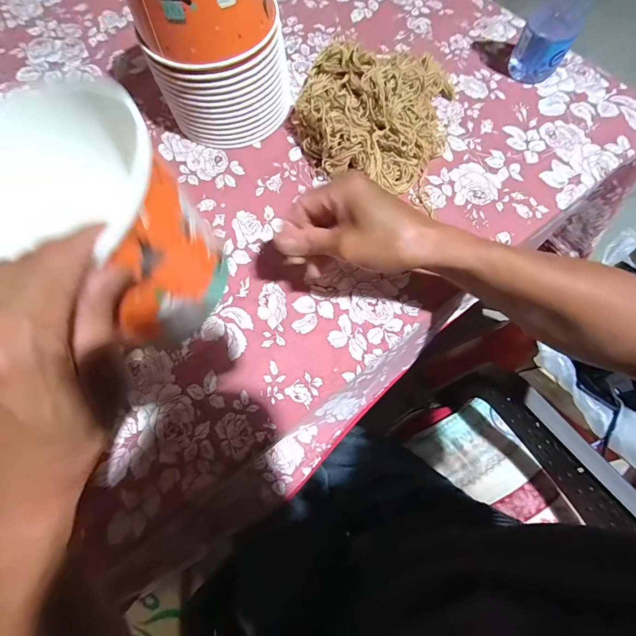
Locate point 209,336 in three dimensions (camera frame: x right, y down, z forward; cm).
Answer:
(-12.2, 2.0, 38.3)

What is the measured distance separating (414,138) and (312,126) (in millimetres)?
128

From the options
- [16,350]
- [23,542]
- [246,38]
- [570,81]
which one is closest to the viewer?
[16,350]

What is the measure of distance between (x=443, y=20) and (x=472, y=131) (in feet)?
0.744

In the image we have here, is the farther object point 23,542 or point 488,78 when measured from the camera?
point 488,78

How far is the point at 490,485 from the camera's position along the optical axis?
55.6 centimetres

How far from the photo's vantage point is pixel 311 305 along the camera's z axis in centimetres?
38.9

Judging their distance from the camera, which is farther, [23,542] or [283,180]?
[283,180]

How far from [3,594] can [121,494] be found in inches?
7.11

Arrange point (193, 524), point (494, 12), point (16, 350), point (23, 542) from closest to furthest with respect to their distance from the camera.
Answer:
point (16, 350) → point (23, 542) → point (193, 524) → point (494, 12)

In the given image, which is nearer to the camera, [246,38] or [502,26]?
[246,38]

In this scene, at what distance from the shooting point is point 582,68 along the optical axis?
0.485 metres

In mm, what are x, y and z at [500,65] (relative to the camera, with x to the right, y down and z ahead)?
(267, -371, 501)

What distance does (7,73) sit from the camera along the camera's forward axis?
541 millimetres

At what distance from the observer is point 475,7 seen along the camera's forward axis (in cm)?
54.3

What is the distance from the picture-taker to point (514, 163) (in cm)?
44.2

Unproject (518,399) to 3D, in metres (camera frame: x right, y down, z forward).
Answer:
(0.283, 0.115, 0.482)

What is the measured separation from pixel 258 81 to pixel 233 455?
439 mm

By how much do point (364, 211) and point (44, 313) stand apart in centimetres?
21.1

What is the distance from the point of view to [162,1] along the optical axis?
1.049 feet

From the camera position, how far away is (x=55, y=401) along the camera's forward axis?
0.484 feet

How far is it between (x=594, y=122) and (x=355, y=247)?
0.434 m

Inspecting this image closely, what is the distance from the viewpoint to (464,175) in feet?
1.439
